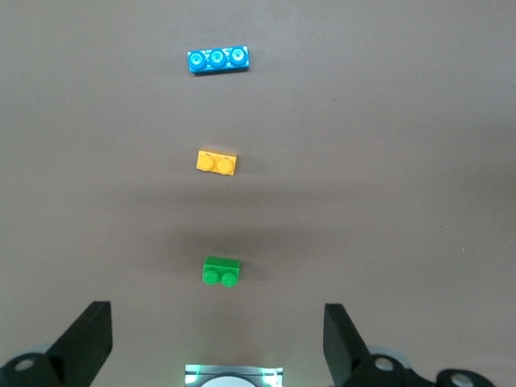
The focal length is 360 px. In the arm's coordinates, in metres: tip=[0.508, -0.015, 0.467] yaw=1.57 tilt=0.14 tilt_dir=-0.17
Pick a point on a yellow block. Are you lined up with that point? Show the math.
Yellow block: pixel (212, 161)
Going straight down, the gripper lands at: (242, 149)
Offset right in the image ≈ -0.050 m
Offset up in the image ≈ -0.012 m
Image right, in the arm's axes = (cos(yaw), sin(yaw)) = (cos(1.57), sin(1.57)) = (0.001, 1.000)
Image up, in the arm's axes = (-sin(yaw), cos(yaw)) = (-1.000, 0.001)
Move = offset right × image right + offset up × image up = -0.050 × (0.001, 1.000) + (-0.012) × (-1.000, 0.001) = (0.012, -0.050) m
New position = tip + move = (0.508, -0.015) + (0.012, -0.050) = (0.520, -0.065) m
Distance to move = √(0.012² + (-0.050)²) = 0.051 m
Lined up (within 0.02 m)? 0.051 ≥ 0.02, so no
